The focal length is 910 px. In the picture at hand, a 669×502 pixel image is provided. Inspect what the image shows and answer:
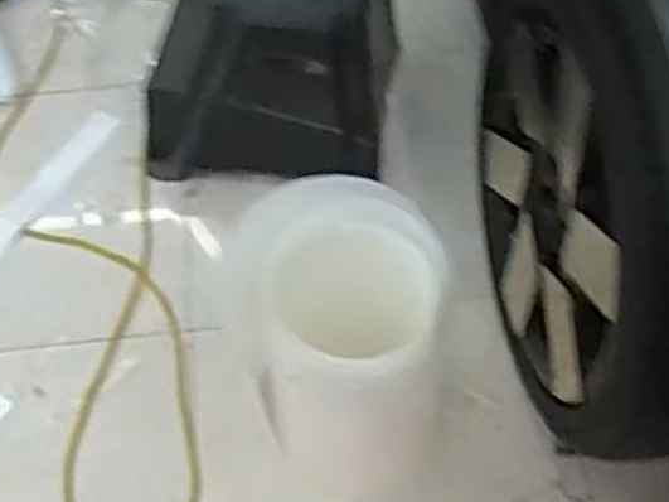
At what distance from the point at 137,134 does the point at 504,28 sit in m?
0.724

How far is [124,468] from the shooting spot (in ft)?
4.488

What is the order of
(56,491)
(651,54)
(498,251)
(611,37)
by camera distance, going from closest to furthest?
(651,54)
(611,37)
(56,491)
(498,251)

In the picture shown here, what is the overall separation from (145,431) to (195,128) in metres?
0.514

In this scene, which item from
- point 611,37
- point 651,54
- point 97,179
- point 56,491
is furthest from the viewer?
point 97,179

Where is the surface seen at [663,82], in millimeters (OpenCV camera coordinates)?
(292, -150, 813)

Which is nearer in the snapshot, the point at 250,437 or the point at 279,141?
the point at 250,437

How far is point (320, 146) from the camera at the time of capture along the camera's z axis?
1.565 meters

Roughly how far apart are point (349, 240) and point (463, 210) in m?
0.588

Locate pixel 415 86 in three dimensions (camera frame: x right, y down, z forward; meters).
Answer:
(0.162, -0.332, 1.825)

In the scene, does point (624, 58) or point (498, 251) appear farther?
point (498, 251)

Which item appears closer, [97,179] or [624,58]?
[624,58]

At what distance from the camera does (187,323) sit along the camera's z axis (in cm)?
152.5

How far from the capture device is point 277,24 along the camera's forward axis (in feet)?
4.601

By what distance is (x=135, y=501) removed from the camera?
134.3 centimetres

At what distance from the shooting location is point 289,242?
3.805 feet

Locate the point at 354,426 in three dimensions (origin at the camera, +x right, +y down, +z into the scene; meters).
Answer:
(0.030, 0.263, 1.381)

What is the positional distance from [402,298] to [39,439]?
63.3cm

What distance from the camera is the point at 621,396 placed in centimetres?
107.4

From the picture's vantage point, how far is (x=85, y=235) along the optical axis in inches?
62.51

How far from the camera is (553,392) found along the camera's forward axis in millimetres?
1281

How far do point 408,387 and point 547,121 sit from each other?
1.511 feet

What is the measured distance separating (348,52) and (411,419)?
57.6 centimetres
